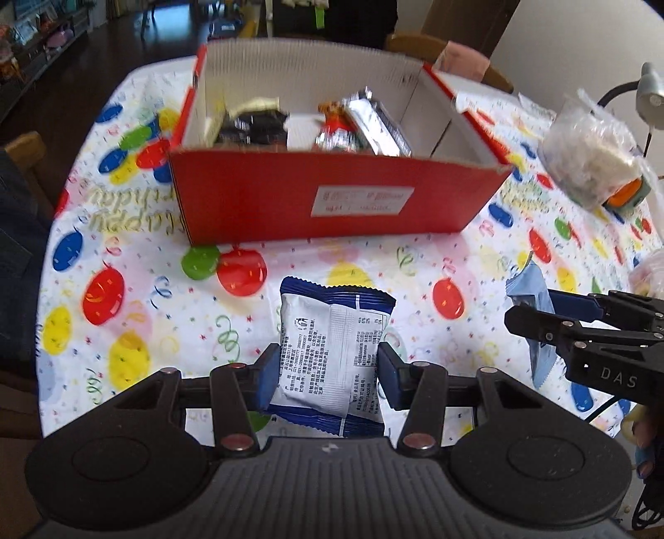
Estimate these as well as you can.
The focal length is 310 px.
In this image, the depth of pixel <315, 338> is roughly 15 cm.
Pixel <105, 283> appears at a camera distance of 22 cm.
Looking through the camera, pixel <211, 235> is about 25 cm away.
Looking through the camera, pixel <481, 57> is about 71 cm away.
